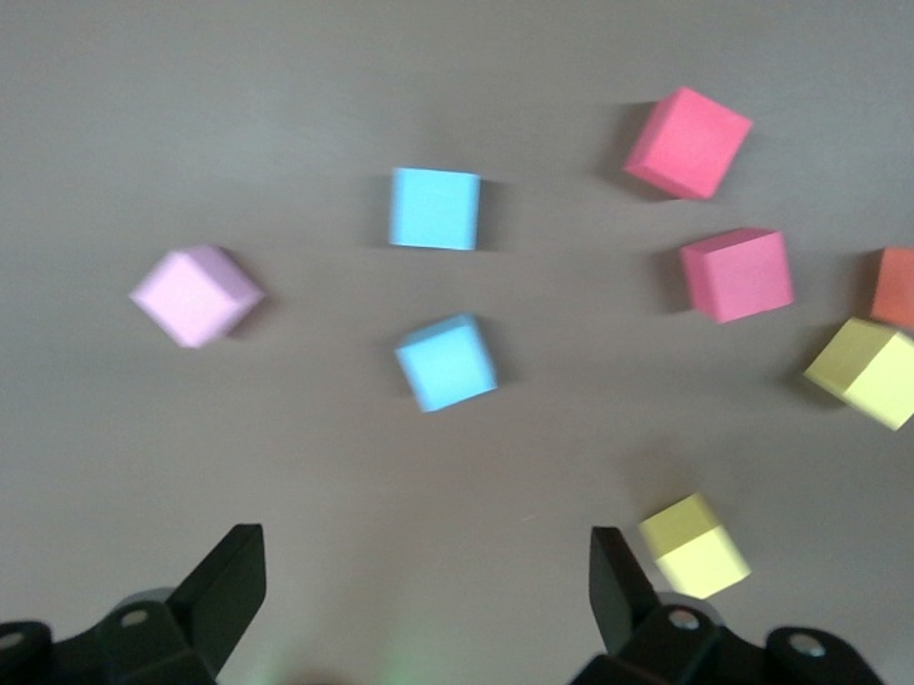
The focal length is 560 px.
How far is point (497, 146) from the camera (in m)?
0.480
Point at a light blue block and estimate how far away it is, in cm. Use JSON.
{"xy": [436, 203], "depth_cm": 43.6}
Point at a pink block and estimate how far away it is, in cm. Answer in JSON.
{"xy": [690, 141], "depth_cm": 41.8}
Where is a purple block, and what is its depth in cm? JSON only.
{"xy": [194, 293], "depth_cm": 46.4}
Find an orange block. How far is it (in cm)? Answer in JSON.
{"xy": [893, 306], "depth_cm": 47.9}
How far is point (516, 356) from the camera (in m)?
0.529
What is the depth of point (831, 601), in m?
0.583
